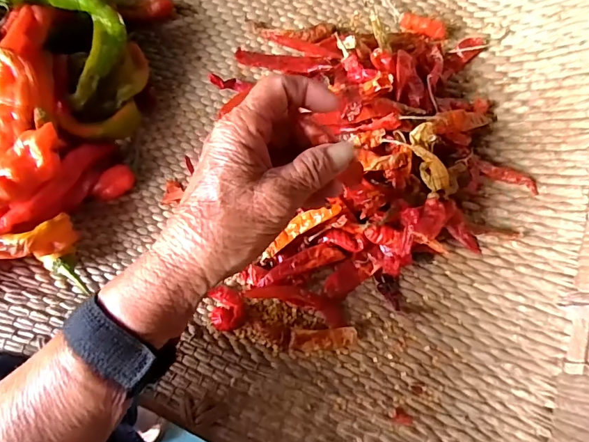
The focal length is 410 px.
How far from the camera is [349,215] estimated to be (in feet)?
1.101

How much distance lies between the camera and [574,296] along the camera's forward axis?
0.300 m

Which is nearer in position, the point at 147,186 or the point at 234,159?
the point at 234,159

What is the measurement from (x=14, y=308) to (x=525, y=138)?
442 mm

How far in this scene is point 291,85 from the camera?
0.731 feet

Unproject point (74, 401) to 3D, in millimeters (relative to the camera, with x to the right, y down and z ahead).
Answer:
(-103, 84, 186)

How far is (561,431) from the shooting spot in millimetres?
278

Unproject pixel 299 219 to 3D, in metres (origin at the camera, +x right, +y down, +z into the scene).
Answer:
(0.004, -0.001, 0.332)

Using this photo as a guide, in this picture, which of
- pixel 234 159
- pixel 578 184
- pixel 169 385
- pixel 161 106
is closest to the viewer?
pixel 234 159

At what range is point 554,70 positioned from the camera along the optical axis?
1.209 ft

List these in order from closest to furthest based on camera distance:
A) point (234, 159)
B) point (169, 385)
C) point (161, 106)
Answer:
1. point (234, 159)
2. point (169, 385)
3. point (161, 106)

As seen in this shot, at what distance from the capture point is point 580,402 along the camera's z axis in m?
0.274

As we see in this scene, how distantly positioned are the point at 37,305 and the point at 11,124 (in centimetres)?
13.7

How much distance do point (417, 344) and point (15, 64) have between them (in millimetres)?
376

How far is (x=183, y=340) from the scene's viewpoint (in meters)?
0.312

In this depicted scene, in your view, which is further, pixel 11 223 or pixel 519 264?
pixel 519 264

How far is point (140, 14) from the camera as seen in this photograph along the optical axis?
40.2 centimetres

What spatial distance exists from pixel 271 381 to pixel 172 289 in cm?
14.9

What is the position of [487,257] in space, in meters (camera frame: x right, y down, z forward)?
(0.158, 0.030, 0.344)

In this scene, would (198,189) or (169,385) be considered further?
(169,385)

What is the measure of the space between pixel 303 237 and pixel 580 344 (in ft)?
0.670

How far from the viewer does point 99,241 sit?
0.343m

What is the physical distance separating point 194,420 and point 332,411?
0.100 m
